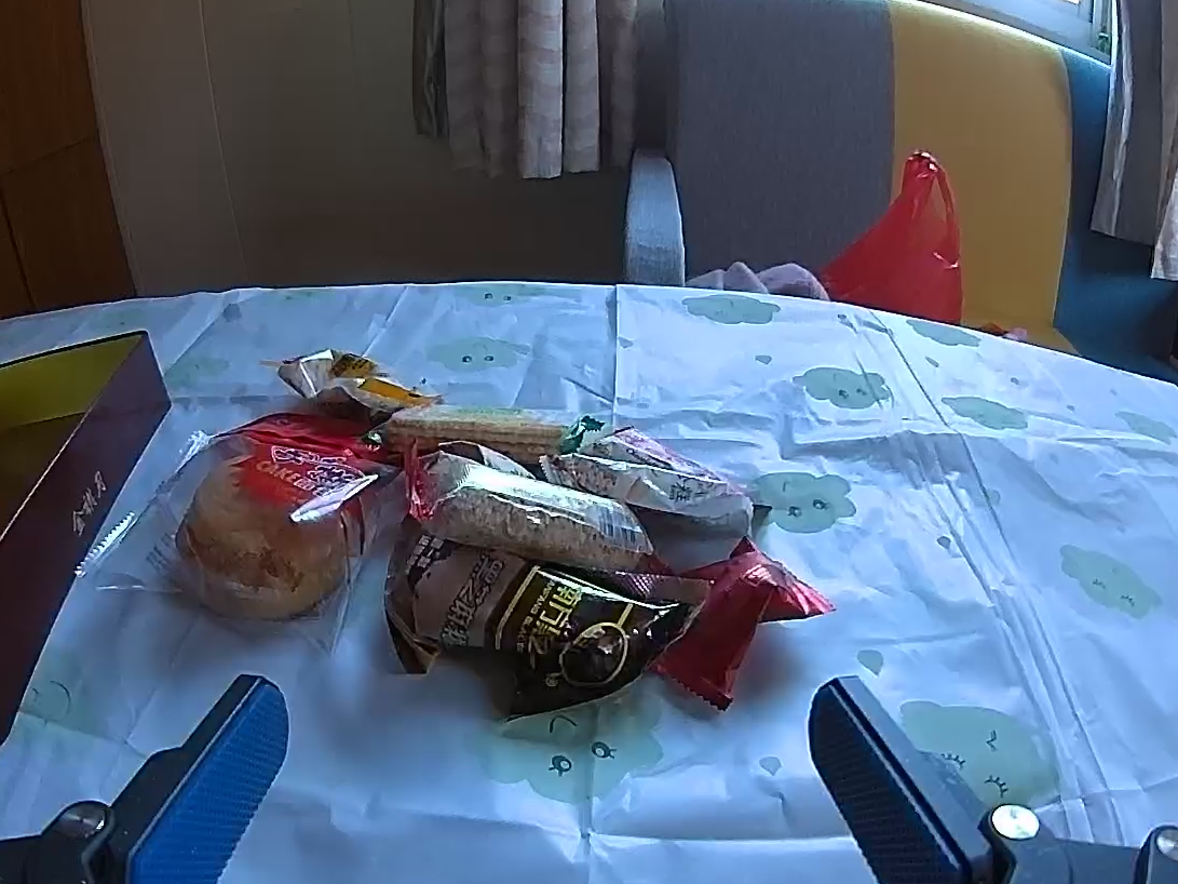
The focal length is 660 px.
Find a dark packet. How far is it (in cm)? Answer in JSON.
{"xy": [574, 640], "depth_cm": 21.8}
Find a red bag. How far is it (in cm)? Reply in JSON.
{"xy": [905, 265], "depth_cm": 64.2}
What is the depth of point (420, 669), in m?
0.235
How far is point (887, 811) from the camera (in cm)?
7.6
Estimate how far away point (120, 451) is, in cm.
32.2
